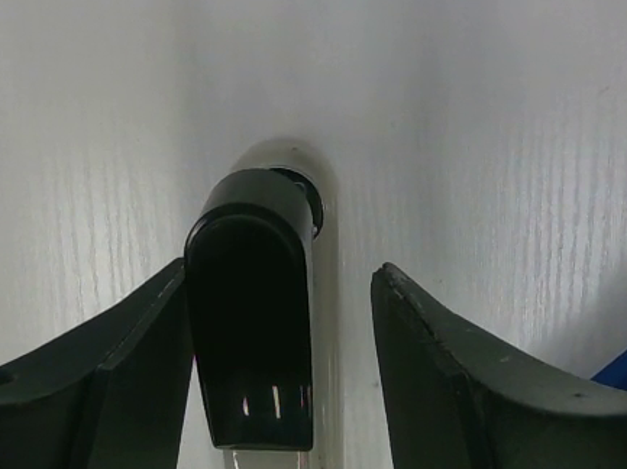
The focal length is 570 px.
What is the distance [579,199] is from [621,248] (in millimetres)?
20

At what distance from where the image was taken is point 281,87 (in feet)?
0.575

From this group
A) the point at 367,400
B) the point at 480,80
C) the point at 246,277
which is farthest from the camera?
the point at 367,400

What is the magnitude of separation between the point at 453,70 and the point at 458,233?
50mm

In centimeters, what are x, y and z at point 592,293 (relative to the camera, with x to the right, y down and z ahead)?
(8.7, 1.8, 18.2)

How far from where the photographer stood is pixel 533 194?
6.96 inches

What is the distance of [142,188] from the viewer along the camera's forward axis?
185mm

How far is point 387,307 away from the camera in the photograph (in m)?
0.126

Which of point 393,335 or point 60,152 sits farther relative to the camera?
point 60,152

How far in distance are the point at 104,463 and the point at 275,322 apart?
0.176 ft

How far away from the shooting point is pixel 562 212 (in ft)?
0.582

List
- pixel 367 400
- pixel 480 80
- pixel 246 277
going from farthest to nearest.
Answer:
pixel 367 400, pixel 480 80, pixel 246 277

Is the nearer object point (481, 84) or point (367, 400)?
point (481, 84)

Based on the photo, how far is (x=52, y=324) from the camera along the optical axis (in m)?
0.197

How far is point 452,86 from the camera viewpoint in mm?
172

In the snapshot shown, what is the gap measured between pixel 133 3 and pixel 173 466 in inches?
5.36

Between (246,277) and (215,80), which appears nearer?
(246,277)

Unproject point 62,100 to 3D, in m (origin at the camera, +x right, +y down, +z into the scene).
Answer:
(-0.083, -0.044, 0.180)

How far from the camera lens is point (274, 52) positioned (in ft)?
0.569

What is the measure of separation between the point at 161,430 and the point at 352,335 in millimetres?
92

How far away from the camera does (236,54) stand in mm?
174

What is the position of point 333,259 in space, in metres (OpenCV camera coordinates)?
(0.006, 0.008, 0.186)

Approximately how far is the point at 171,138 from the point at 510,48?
0.108m
